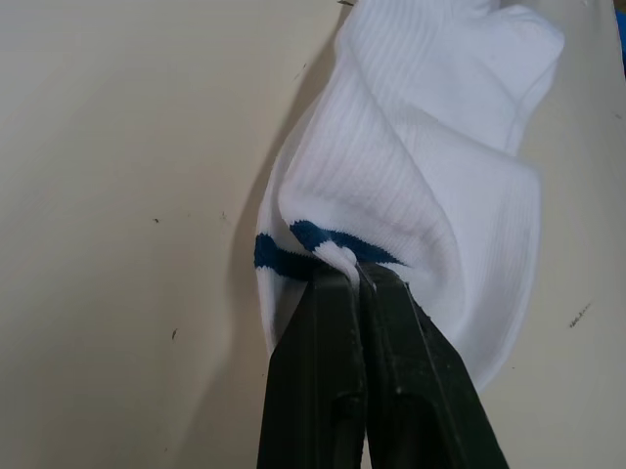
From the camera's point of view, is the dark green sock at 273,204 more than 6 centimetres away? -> not visible
